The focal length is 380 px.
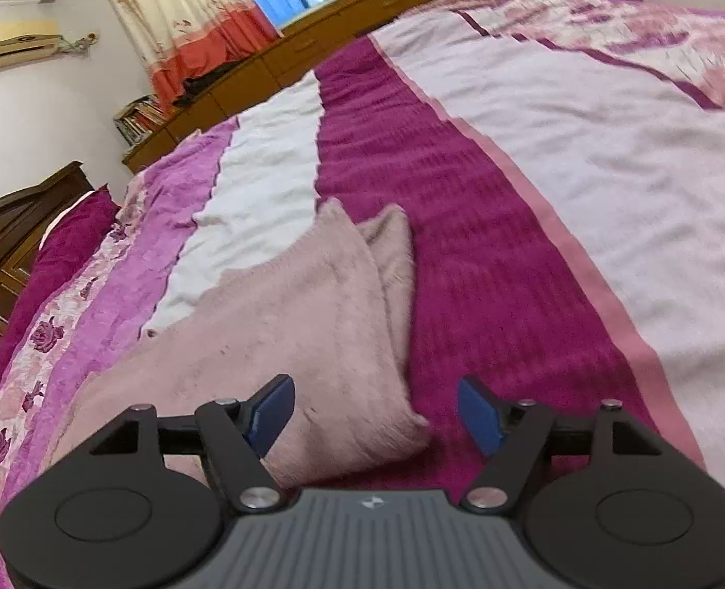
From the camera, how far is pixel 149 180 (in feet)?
3.880

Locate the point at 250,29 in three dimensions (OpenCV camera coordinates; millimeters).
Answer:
(-761, -1751, 2035)

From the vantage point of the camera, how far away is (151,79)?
213.4 centimetres

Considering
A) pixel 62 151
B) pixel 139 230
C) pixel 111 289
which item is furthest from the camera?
pixel 62 151

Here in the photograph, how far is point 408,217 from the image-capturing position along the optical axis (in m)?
0.307

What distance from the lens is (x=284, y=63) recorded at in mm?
2021

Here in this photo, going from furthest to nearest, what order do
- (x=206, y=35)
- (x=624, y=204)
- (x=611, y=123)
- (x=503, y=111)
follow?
1. (x=206, y=35)
2. (x=503, y=111)
3. (x=611, y=123)
4. (x=624, y=204)

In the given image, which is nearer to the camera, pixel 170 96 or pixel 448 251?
pixel 448 251

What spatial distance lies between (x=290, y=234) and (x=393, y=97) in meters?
0.359

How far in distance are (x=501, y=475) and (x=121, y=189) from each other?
2.789 meters

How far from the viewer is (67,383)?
534 mm

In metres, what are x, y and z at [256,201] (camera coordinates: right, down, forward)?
(-0.162, -0.142, 0.560)

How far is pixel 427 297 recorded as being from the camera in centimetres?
23.6

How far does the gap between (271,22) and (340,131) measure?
243.6 centimetres

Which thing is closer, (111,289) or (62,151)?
(111,289)

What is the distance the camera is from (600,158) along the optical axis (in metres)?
0.228

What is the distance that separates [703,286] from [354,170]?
15.04 inches

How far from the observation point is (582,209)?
209mm

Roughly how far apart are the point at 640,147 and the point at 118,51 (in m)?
3.306

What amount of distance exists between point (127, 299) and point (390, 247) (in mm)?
601

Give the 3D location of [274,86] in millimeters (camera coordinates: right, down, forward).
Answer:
(-550, -1273, 2082)

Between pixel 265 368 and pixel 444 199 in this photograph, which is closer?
pixel 265 368

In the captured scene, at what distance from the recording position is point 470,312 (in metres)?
0.209
